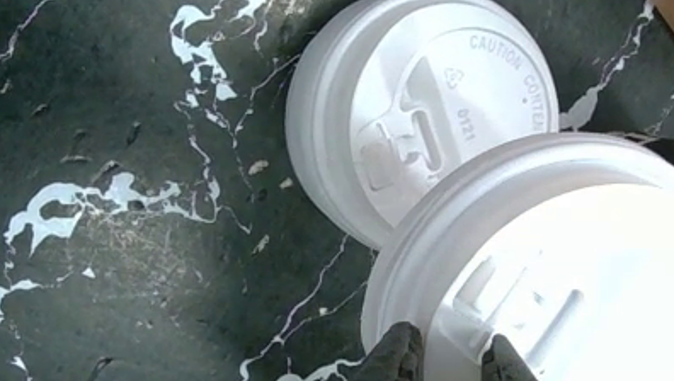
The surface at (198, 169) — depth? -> It's roughly 257 millimetres from the lens.
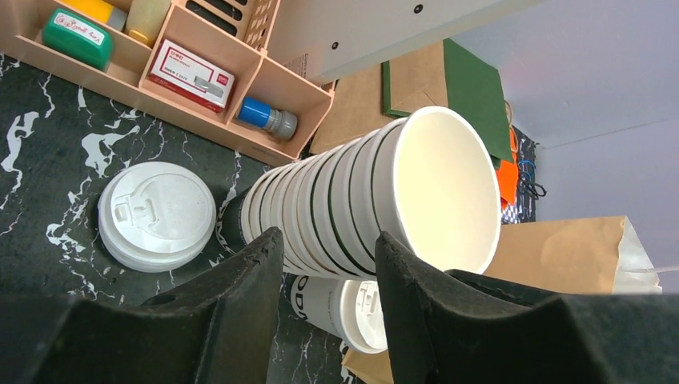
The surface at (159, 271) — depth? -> It's roughly 307 millimetres from the lens.
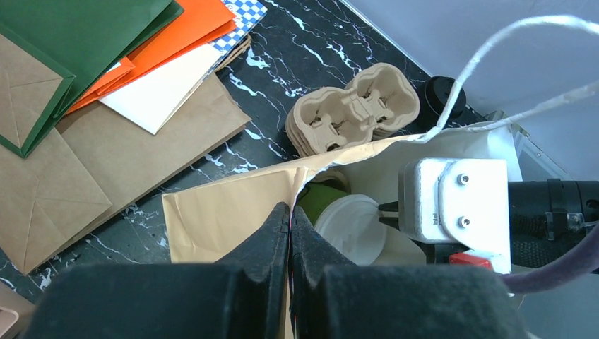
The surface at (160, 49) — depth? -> It's roughly 390 millimetres from the lens.
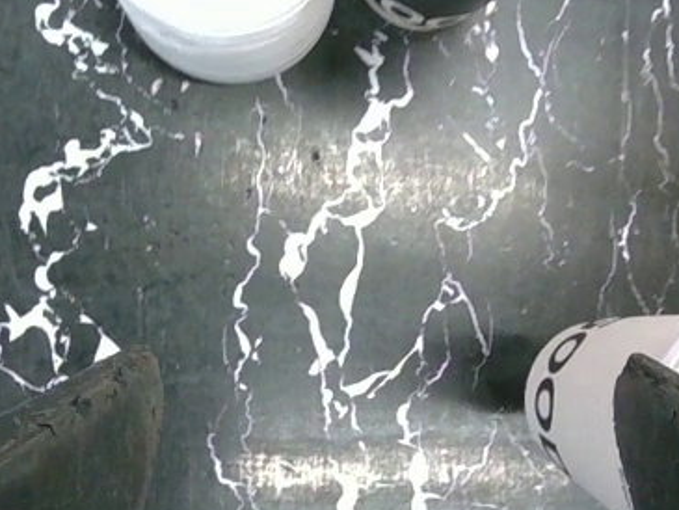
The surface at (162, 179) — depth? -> It's roughly 347 millimetres from the lens.
